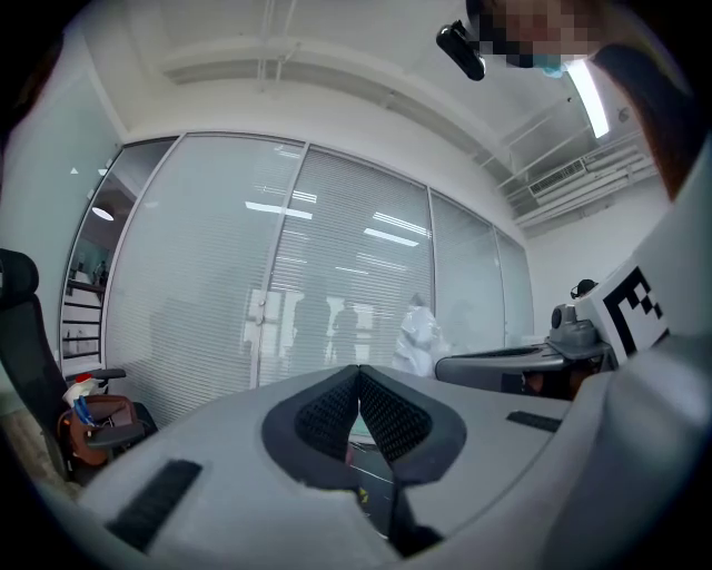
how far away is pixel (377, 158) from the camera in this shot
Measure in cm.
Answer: 126.0 centimetres
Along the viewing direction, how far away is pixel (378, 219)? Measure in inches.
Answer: 44.3 inches
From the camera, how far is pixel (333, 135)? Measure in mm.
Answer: 1162 millimetres
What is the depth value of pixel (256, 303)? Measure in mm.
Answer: 773 millimetres
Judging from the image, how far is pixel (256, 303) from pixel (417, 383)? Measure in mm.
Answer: 888 millimetres
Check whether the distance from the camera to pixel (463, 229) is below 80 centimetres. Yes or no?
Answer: No
